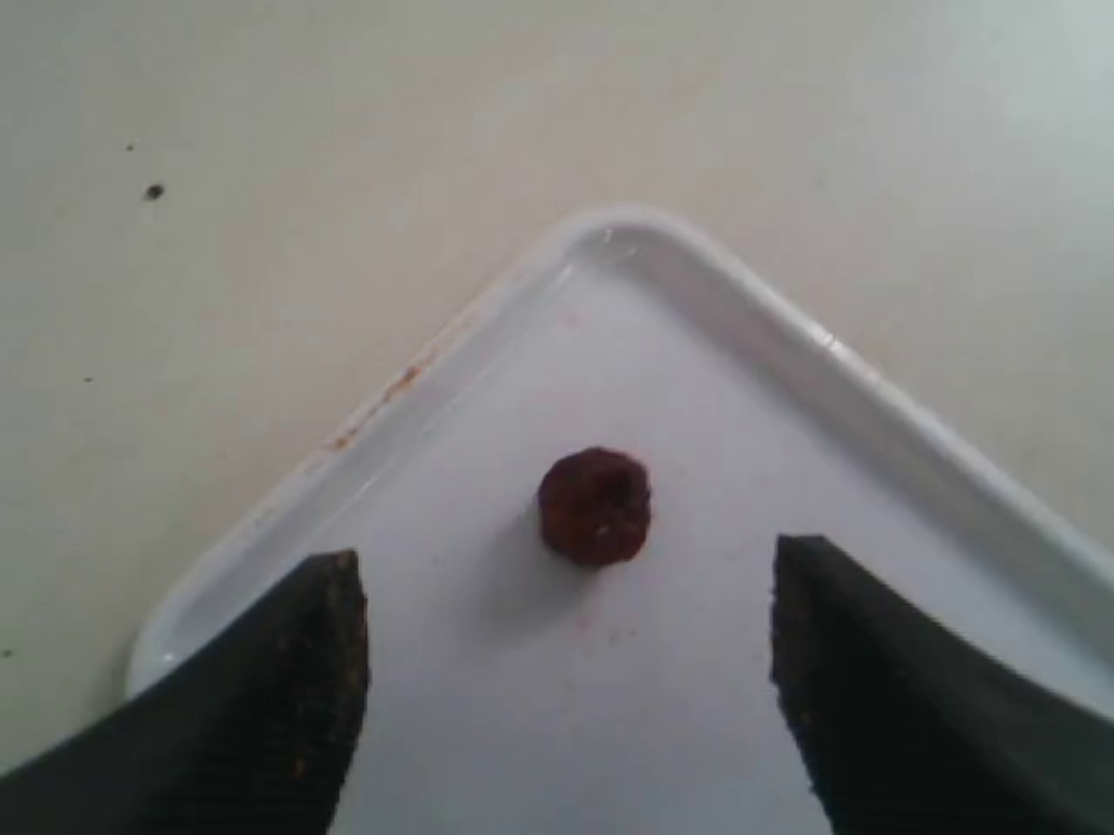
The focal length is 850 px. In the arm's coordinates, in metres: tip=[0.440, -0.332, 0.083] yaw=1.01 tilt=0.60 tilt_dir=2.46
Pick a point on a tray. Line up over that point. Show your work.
Tray: at (550, 696)
Going straight down, the gripper lands at: (528, 598)
Error right in the picture ≈ 0.006 m
Error up in the picture ≈ -0.023 m
Picture right, in the arm's axes = (cos(yaw), sin(yaw)) = (cos(1.01), sin(1.01)) = (0.532, 0.847)
Picture up, in the arm's axes = (-sin(yaw), cos(yaw)) = (-0.847, 0.532)
Move = error right × picture right + error up × picture up = 0.006 × (0.532, 0.847) + (-0.023) × (-0.847, 0.532) = (0.023, -0.007) m
Target = tip + move = (0.440, -0.332) + (0.023, -0.007) = (0.463, -0.339) m
Distance to move = √(0.023² + (-0.007)²) = 0.024 m
Lined up to begin with (within 0.02 m)? 0.024 ≥ 0.02, so no
